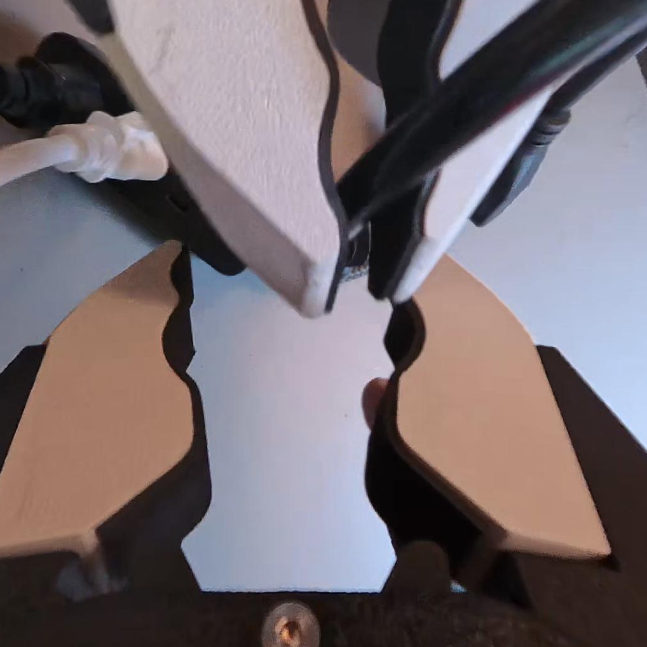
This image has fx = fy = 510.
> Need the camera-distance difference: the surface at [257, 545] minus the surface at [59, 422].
~16 centimeters
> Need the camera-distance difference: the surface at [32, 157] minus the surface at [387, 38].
~6 centimeters
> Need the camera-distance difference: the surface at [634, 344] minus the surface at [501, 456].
~24 centimeters
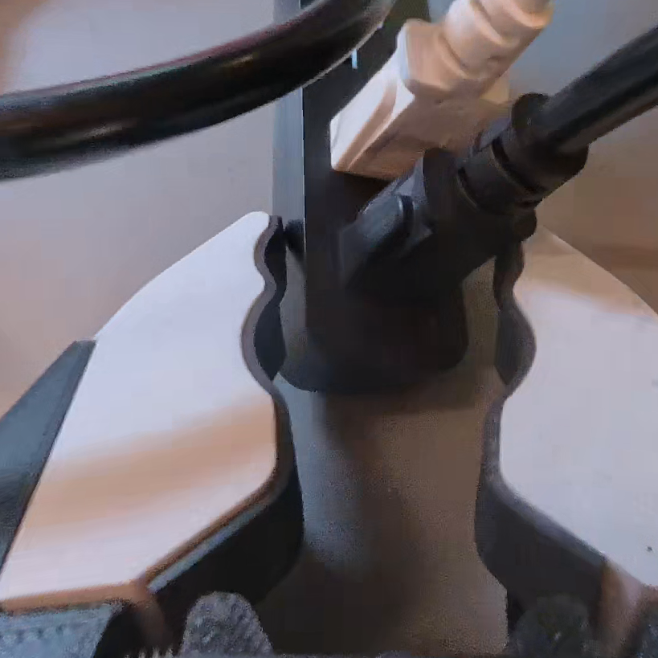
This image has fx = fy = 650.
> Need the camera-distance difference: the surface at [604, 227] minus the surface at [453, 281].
~6 centimeters
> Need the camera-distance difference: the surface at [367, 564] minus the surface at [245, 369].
~6 centimeters
